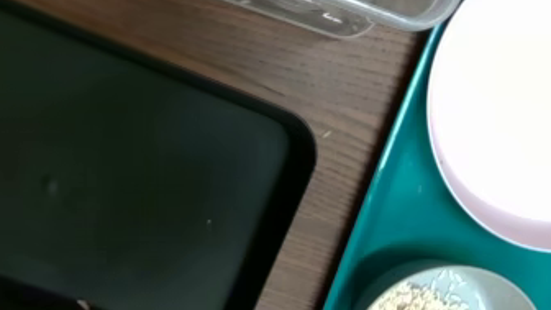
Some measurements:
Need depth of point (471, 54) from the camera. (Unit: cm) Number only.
31.5
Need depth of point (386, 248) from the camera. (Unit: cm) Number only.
33.8
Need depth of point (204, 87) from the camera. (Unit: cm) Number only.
31.4
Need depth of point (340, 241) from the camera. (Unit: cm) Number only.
33.8
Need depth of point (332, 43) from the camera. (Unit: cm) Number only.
31.9
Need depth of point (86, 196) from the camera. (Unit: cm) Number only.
31.9
